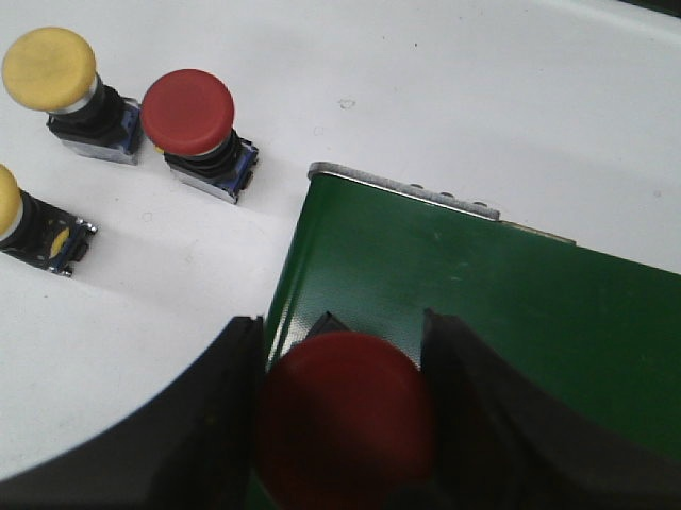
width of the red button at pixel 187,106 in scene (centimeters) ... 3.7
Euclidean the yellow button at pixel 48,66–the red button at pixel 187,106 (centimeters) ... 6.1
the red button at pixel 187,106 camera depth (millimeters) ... 216
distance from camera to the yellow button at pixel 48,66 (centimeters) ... 21.8
